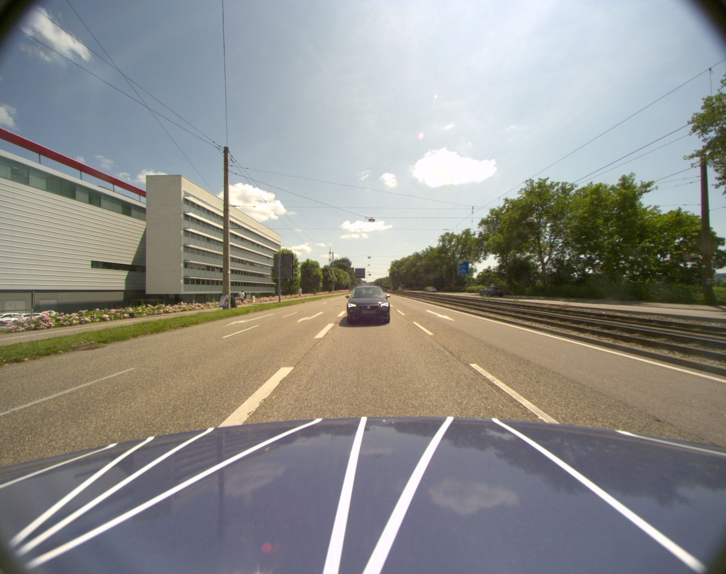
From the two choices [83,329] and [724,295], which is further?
[724,295]

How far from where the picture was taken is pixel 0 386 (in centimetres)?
492

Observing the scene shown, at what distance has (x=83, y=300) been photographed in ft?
163

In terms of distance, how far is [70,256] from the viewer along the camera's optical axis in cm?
4759

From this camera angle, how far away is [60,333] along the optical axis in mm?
10342

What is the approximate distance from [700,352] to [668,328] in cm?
463

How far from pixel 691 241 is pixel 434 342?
133 ft

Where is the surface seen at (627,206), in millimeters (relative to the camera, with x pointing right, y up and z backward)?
(25816, 8129, -24985)

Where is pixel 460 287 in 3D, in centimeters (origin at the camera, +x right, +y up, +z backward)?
(2498, 51, -6658)

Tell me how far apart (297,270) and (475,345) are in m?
38.0

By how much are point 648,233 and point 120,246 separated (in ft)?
290

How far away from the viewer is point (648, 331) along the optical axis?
8.40 m

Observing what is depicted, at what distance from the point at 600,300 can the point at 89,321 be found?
129 feet

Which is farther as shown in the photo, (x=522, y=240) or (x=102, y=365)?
(x=522, y=240)

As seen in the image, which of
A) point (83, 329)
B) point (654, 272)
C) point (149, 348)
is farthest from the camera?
point (654, 272)

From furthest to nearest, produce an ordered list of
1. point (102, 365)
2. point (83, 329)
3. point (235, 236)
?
point (235, 236)
point (83, 329)
point (102, 365)

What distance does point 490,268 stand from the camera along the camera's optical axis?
66909 millimetres

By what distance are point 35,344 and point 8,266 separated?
55.0m

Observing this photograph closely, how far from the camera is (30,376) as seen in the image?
5427mm

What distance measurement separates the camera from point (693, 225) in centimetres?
2311

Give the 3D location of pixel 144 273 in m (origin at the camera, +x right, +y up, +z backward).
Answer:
(-54.36, 3.90, -62.95)

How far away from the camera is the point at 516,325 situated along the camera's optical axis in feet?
31.6
